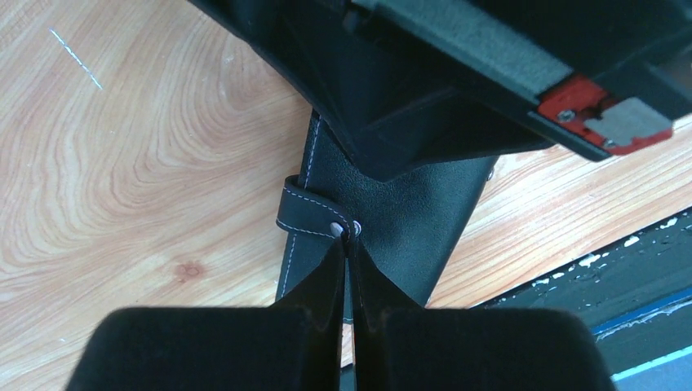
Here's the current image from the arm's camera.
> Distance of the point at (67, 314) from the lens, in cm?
Somewhere near 19.1 cm.
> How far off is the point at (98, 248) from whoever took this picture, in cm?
Approximately 17.0 cm.
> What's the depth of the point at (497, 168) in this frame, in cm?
It's 16.2 cm away.
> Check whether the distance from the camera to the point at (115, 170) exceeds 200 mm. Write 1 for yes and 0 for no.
0
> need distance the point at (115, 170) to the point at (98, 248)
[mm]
It's about 47 mm.
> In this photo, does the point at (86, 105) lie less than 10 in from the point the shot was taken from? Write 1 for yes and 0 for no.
1
